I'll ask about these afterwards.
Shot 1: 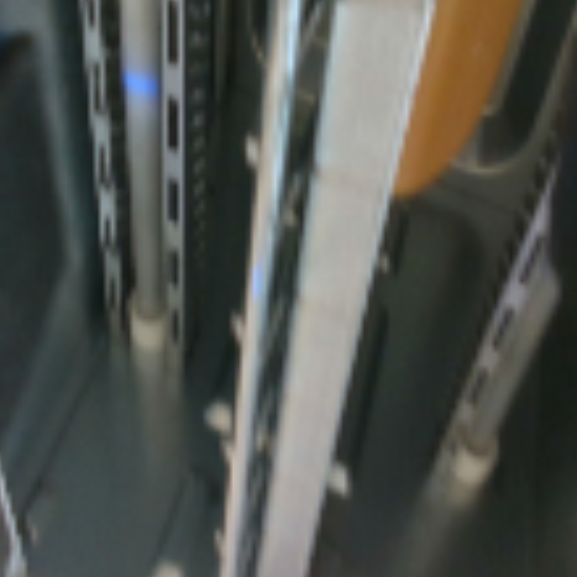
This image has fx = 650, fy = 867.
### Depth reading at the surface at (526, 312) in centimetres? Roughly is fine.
20

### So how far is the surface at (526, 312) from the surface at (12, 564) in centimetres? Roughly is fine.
18

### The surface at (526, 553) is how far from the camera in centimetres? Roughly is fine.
24

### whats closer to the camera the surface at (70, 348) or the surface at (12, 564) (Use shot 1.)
surface at (12, 564)

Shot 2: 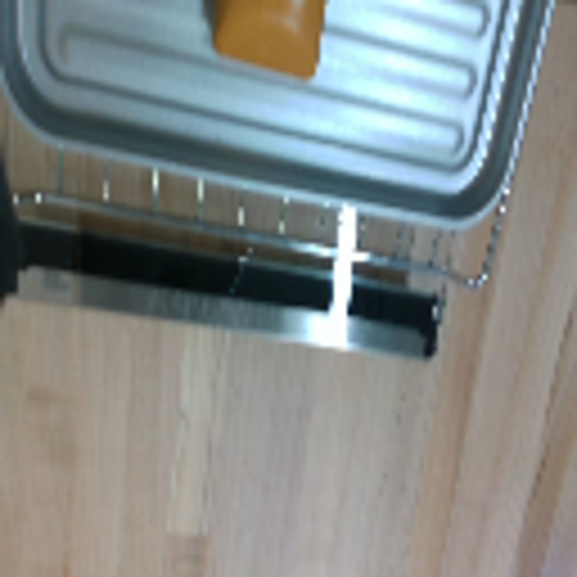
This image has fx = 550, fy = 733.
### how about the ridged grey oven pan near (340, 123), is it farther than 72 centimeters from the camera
no

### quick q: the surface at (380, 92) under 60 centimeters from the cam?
yes

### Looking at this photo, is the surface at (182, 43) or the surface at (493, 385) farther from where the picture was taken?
surface at (493, 385)

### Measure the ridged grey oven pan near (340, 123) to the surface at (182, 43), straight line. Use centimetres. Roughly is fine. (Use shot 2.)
10

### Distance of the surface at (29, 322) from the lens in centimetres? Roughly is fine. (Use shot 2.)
38

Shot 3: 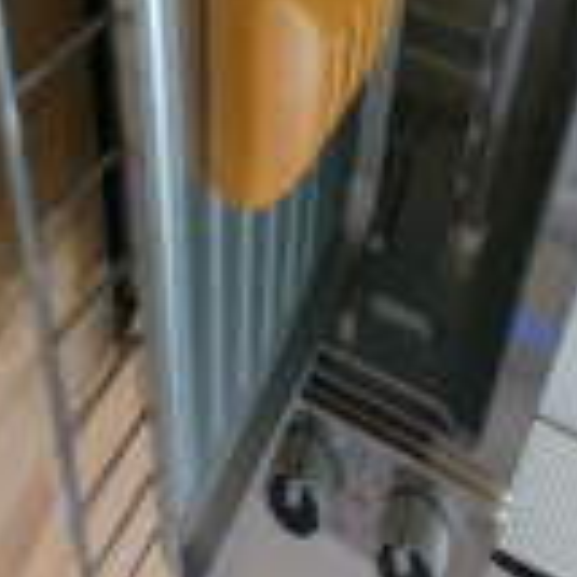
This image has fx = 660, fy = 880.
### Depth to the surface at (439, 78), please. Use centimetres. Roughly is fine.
45

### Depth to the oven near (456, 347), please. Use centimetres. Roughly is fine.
34

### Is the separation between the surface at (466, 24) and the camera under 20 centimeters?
no

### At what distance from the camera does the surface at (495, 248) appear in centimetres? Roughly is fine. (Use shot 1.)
31

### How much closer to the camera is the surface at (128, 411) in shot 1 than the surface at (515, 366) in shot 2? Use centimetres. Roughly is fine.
19

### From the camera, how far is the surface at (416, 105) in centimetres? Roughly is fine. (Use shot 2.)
34

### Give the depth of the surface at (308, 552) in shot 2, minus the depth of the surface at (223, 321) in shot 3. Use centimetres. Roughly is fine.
22

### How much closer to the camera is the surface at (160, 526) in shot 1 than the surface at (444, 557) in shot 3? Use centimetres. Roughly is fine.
9

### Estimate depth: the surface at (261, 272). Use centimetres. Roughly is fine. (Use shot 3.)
26

